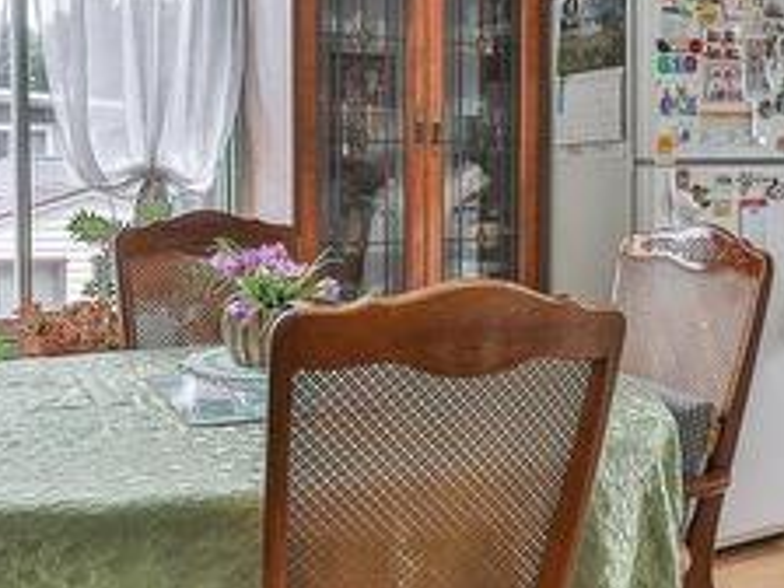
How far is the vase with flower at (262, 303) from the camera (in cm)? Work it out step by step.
Edge pixels: (219, 291), (341, 291)
Actual size ~ 20.9 cm
Size in pixels = 341 - 219 = 122 px
Focal length ~ 1010 px
Depth = focal length * actual size / size in pixels = 1010 * 20.9 / 122 = 173.0 cm
